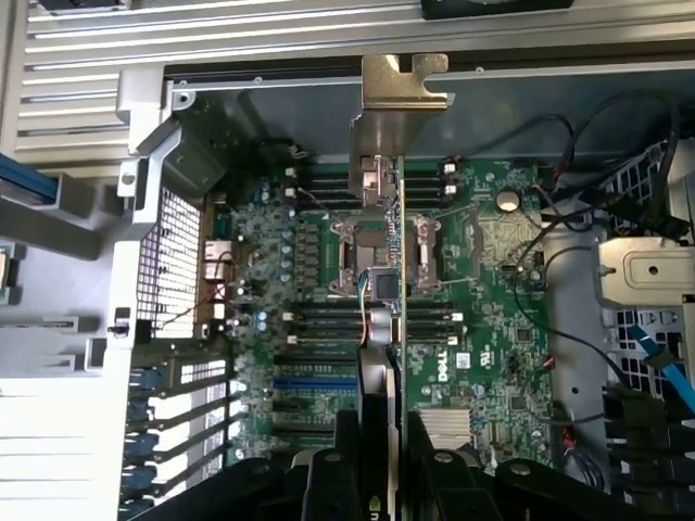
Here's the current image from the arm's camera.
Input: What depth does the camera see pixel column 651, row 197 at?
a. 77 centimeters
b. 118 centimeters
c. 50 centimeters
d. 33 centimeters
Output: d
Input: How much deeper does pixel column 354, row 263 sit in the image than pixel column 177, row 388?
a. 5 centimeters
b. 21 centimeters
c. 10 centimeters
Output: c
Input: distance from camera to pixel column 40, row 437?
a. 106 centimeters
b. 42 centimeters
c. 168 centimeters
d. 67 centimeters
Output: b
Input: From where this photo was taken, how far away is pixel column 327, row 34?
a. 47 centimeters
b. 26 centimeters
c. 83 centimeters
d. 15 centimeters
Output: a
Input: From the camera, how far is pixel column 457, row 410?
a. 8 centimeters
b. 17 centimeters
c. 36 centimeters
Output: c
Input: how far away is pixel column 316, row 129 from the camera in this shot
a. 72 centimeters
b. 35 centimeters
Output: b
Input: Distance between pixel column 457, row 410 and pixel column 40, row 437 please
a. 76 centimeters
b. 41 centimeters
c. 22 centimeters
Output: b
